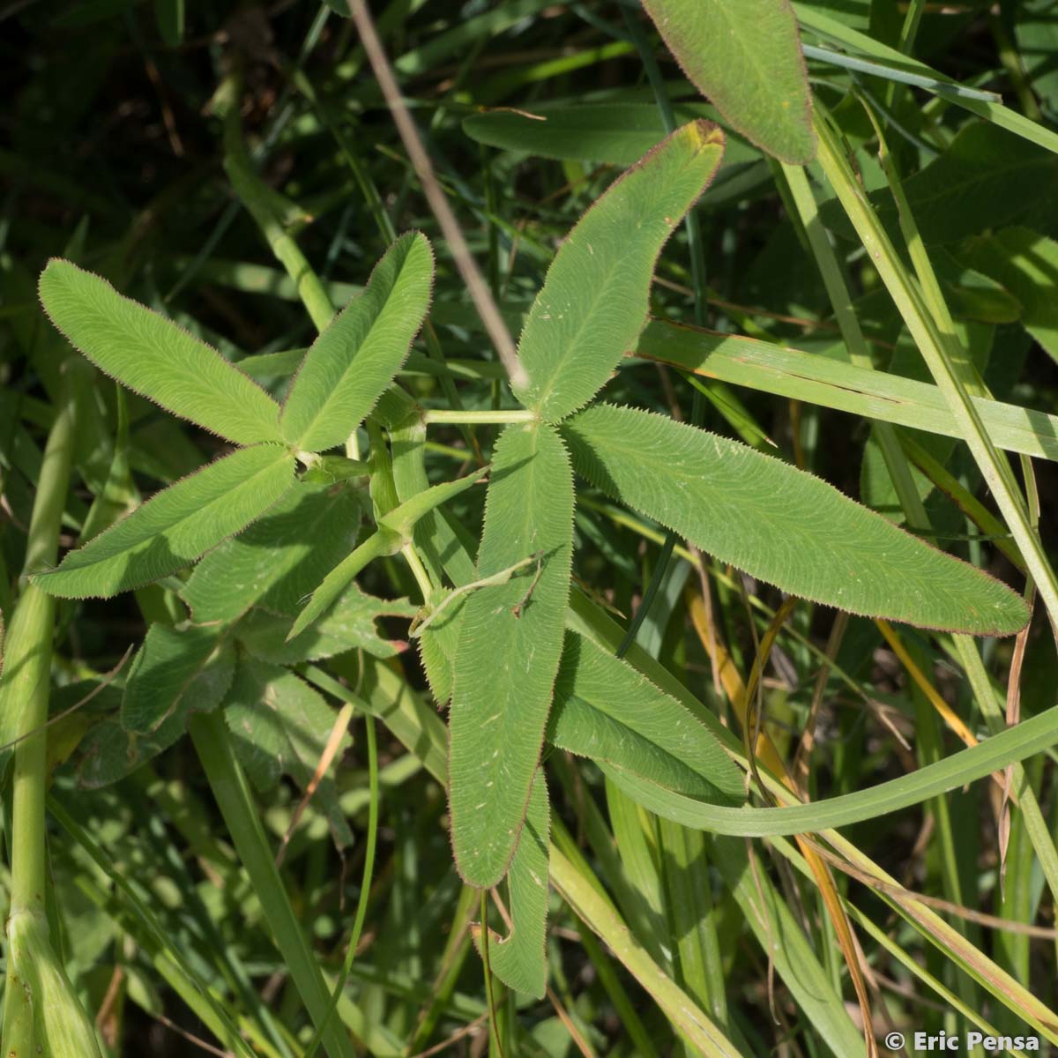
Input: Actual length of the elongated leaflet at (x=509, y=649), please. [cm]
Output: 4.5 centimeters
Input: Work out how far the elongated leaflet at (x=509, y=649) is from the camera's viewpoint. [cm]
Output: 14.2 centimeters
